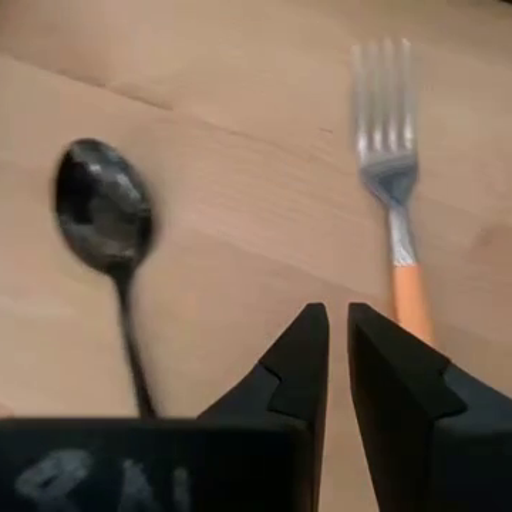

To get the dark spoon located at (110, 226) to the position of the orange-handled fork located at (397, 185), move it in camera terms 0.12 metres right, 0.02 metres up and 0.01 metres forward.
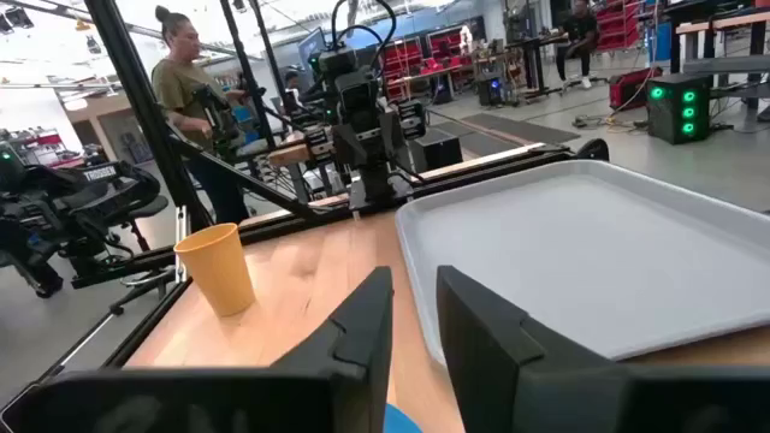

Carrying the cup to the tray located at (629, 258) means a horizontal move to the right in the frame.
